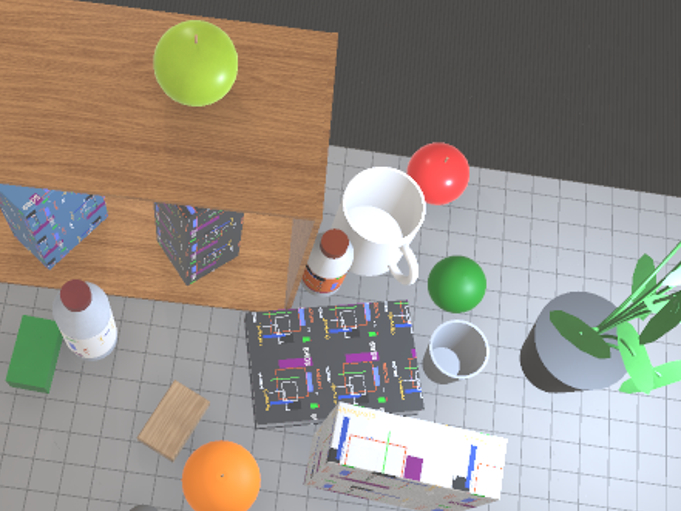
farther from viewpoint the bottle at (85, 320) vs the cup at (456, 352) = The cup
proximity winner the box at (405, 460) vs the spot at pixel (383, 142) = The box at (405, 460)
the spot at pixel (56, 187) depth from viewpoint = 806 millimeters
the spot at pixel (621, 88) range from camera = 2256 millimeters
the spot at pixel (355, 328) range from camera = 1089 millimeters
